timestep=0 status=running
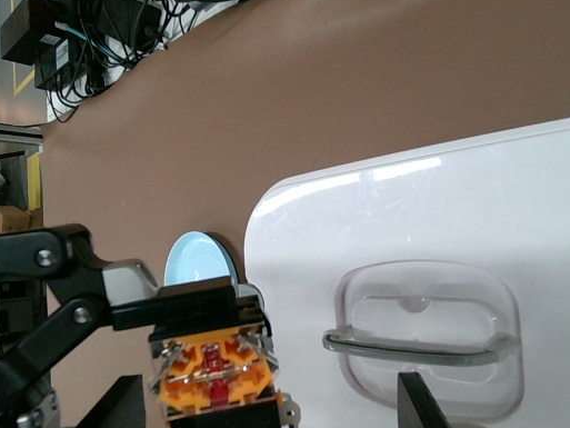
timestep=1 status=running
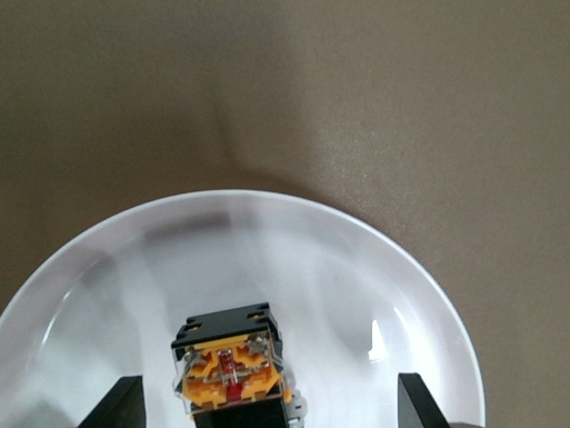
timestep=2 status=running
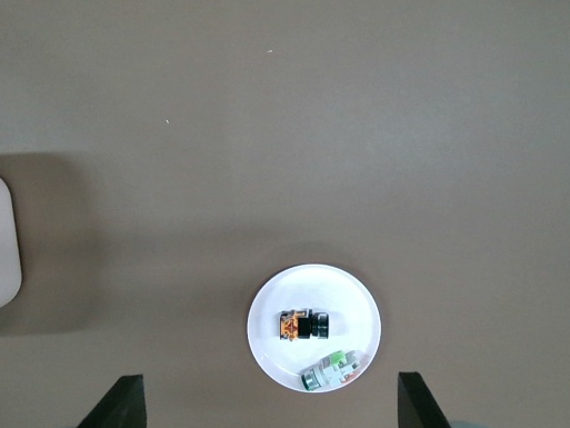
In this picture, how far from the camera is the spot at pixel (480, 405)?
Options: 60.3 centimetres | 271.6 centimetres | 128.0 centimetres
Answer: 60.3 centimetres
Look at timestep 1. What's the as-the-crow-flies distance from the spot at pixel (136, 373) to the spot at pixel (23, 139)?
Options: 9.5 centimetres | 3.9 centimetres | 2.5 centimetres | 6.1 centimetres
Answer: 9.5 centimetres
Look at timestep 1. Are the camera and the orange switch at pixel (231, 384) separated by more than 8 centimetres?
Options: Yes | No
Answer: Yes
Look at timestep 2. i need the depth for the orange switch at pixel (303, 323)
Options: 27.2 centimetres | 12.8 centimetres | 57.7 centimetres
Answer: 57.7 centimetres
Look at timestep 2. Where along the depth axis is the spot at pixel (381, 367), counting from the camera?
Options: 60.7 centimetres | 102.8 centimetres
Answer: 60.7 centimetres
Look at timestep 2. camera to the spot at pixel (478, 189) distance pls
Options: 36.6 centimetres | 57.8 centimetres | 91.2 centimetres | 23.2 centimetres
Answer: 57.8 centimetres
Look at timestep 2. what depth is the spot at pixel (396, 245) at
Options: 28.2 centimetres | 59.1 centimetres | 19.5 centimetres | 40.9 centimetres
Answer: 59.1 centimetres
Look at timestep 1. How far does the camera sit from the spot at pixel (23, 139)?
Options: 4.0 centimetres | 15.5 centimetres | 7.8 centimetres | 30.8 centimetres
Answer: 15.5 centimetres
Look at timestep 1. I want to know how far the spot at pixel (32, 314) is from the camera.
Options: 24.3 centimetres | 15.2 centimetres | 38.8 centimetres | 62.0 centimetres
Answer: 15.2 centimetres
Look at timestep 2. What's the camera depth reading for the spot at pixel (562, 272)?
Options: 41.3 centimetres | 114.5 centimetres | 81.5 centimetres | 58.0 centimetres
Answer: 58.0 centimetres
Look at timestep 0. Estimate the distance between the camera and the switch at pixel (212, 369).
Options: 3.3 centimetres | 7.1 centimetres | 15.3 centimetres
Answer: 15.3 centimetres
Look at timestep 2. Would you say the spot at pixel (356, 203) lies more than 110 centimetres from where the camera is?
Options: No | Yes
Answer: No
